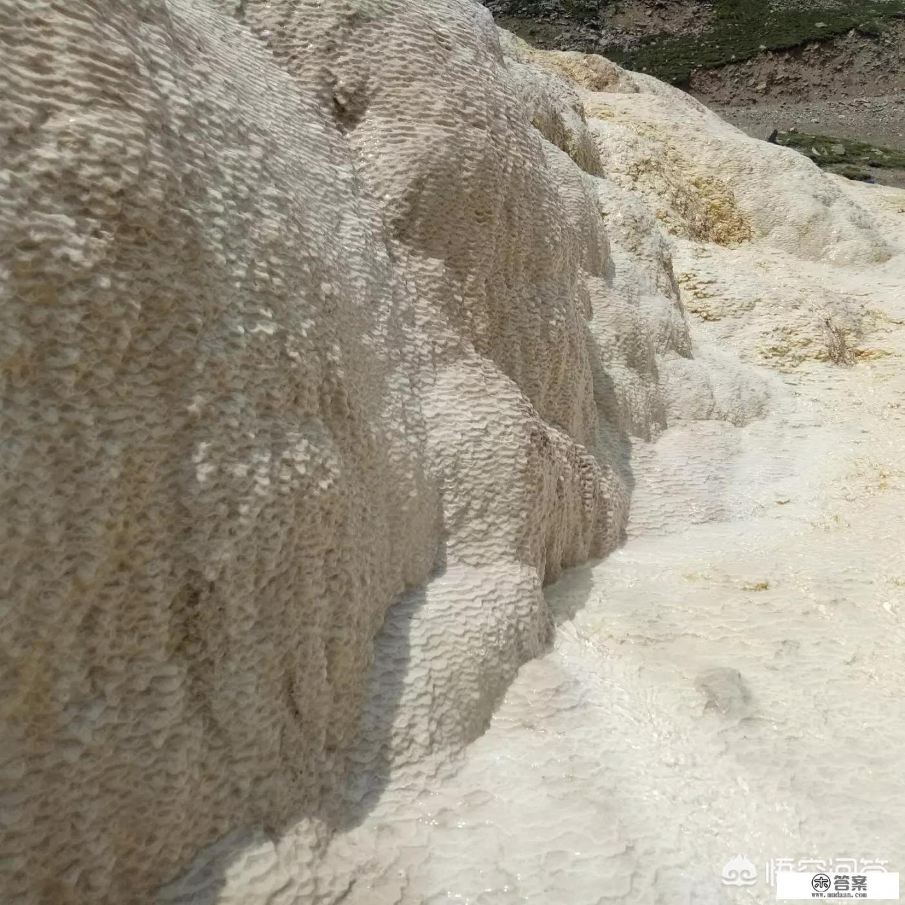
How wide is the small rock, for grasping purposes? Reply in plain English.
Something like 0.12 m.
How far does the camera sit from the small rock? Reply in plain English.
2.59 m.
